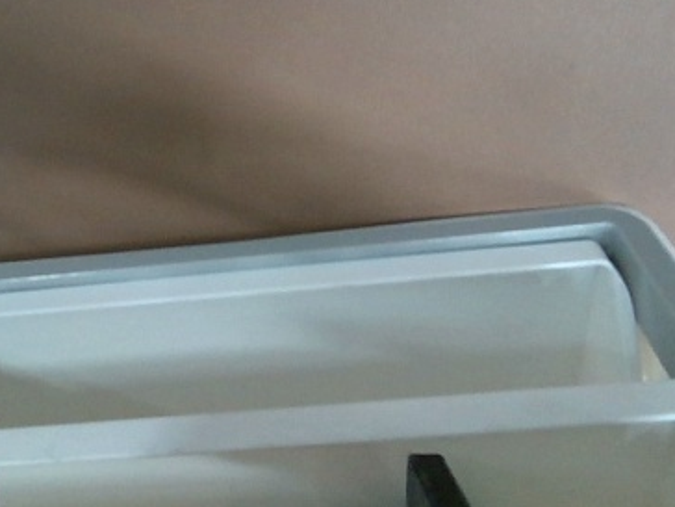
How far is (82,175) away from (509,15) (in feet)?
0.490

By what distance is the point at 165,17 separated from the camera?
0.684 feet

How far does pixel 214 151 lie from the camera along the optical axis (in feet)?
0.787

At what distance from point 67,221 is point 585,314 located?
184 mm

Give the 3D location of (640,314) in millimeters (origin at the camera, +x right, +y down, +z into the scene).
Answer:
(92, 18, 233)

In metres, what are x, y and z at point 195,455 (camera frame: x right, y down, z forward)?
(-0.040, 0.056, 0.200)

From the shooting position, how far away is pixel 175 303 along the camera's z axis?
0.815 ft

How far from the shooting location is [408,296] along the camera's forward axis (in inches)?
9.89

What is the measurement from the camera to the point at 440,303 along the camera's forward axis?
0.253 metres

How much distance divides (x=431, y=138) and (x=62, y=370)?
0.161 metres

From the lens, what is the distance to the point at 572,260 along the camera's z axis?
0.245 m

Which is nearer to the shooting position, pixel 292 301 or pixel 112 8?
pixel 112 8

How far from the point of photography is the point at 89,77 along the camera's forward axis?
22.0 centimetres

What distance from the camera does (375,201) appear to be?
25.7cm

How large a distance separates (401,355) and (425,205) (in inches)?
2.16

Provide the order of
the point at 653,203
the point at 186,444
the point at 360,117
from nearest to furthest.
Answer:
1. the point at 186,444
2. the point at 360,117
3. the point at 653,203

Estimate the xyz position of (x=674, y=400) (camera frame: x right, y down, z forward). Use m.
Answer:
(0.084, 0.036, 0.194)

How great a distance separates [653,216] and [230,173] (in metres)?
0.149

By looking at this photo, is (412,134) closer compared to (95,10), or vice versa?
(95,10)

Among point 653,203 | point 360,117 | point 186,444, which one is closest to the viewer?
point 186,444

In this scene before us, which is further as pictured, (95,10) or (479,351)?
(479,351)

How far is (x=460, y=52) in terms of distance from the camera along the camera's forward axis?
0.727 ft

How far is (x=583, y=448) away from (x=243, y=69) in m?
0.144
